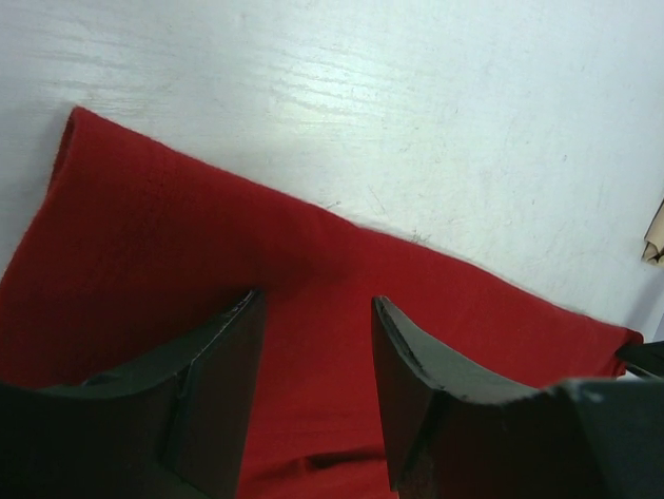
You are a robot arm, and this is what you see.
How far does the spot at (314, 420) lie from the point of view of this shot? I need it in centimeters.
18.8 centimeters.
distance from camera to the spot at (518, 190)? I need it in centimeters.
24.6 centimeters.
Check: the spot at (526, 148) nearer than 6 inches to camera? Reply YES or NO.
NO.
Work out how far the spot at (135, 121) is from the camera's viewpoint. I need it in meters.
0.111 meters.
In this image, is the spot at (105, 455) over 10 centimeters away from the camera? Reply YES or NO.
NO.
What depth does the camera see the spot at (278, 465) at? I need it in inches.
7.1 inches.
